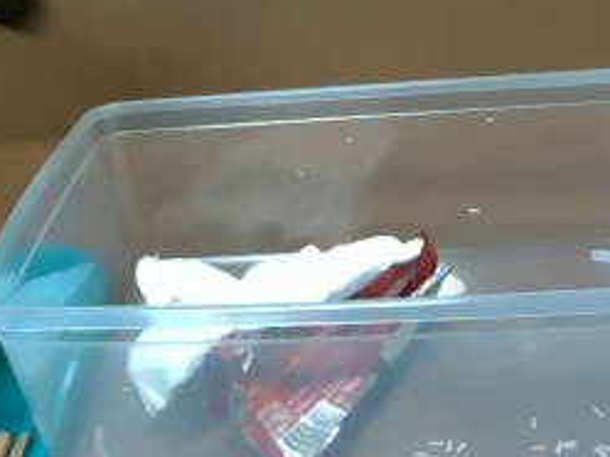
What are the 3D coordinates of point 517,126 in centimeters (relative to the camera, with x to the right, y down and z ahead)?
(10.9, -5.3, 41.5)

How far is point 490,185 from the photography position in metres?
0.434

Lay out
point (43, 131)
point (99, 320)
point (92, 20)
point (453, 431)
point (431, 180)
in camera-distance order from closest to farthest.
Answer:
1. point (99, 320)
2. point (453, 431)
3. point (431, 180)
4. point (92, 20)
5. point (43, 131)

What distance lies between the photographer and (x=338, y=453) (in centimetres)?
31.8

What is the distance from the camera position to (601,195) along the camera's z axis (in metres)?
0.437

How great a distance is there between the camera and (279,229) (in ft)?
1.484

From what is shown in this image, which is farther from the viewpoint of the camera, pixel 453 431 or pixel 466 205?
pixel 466 205

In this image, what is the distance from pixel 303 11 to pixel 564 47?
195 mm

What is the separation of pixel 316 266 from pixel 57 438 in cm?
14.8

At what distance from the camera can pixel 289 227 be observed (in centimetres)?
45.1

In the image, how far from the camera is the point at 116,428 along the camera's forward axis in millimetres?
311

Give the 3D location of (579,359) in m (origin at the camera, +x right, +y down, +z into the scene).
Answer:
(0.094, 0.044, 0.286)

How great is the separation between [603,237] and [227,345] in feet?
0.844

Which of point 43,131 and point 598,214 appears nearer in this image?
point 598,214

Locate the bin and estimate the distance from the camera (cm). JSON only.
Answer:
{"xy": [461, 180], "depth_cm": 43.4}

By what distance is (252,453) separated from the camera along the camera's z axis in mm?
317

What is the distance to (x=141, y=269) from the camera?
1.386 feet

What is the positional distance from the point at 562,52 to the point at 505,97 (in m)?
0.219
